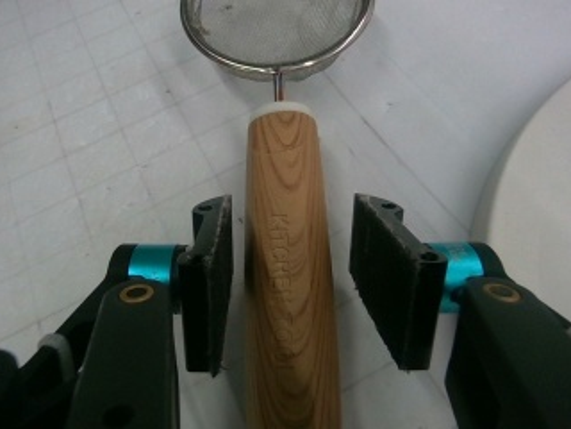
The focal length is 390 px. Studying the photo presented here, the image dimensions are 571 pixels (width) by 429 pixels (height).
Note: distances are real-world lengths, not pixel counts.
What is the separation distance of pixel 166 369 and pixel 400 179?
0.332ft

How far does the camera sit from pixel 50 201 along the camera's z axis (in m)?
0.134

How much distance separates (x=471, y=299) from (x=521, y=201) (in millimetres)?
59

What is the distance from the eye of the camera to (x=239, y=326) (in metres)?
0.110

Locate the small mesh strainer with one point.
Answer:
(275, 34)

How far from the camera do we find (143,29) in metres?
0.172

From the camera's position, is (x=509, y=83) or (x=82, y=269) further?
(x=509, y=83)

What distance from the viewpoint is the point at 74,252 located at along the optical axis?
124 millimetres

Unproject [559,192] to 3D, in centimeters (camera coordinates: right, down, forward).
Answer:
(7.5, -0.6, 11.3)

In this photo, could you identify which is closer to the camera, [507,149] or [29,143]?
[507,149]

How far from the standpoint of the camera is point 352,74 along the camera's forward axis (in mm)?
152

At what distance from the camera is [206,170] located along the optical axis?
136mm

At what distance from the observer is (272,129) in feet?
0.357

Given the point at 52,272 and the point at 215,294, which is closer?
the point at 215,294

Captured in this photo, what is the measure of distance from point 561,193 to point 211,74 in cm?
12.6

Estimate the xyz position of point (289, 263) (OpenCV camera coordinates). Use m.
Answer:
(0.001, 0.012, 0.095)

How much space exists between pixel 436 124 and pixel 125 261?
0.113m

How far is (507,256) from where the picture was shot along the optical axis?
0.105 metres
